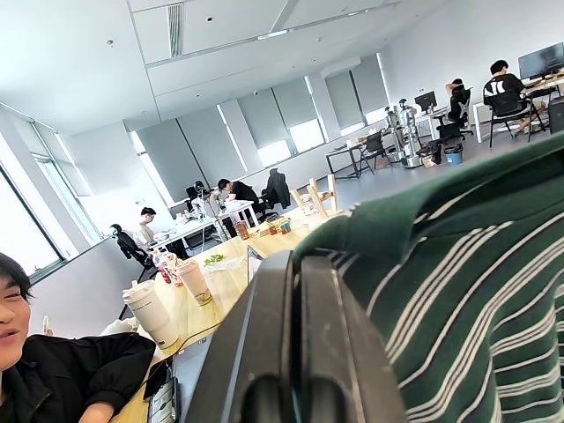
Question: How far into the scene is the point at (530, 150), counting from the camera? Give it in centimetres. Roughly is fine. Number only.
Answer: 8

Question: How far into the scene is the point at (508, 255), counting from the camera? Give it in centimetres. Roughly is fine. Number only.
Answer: 9

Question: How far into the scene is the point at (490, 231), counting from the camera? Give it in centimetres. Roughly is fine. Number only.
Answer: 9

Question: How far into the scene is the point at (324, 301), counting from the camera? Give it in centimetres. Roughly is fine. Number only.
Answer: 6

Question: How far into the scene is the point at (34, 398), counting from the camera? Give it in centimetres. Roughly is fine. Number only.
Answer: 55

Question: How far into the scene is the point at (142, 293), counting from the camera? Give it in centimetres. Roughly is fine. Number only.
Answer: 79

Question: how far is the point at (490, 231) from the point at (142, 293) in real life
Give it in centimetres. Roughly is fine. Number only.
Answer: 88

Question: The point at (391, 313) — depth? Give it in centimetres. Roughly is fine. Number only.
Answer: 8

